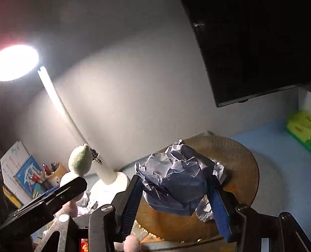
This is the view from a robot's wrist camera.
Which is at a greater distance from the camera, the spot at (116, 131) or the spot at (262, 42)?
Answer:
the spot at (116, 131)
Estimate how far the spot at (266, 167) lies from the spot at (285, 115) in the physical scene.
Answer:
9.6 in
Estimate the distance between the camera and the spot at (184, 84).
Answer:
15.1 in
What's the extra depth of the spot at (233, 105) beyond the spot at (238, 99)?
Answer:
4.5 in
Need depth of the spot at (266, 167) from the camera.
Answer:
11.1 in
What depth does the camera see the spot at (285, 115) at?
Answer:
14.9 in
